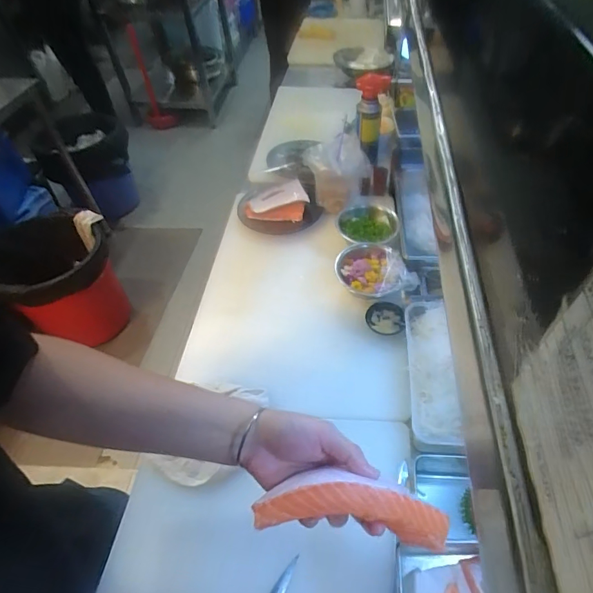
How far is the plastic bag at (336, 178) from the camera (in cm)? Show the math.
Opposite edges: (318, 144), (344, 207)
Physical size ≈ 15.8 cm
Size in the image = √((344 − 318)² + (207 − 144)²) = 68 px
Focal length ≈ 410 px
Distance = focal length × physical size / size in the image = 410 × 15.8 / 68 = 95.3 cm
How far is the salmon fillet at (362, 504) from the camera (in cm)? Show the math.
Opposite edges: (252, 504), (449, 528)
Physical size ≈ 18.1 cm
Size in the image = √((449 − 252)² + (528 − 504)²) = 198 px
Distance = focal length × physical size / size in the image = 410 × 18.1 / 198 = 37.5 cm
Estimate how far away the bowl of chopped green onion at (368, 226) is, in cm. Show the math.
Opposite edges: (336, 222), (398, 225)
Physical size ≈ 13.3 cm
Size in the image = √((398 − 336)² + (225 − 222)²) = 62 px
Distance = focal length × physical size / size in the image = 410 × 13.3 / 62 = 88.0 cm
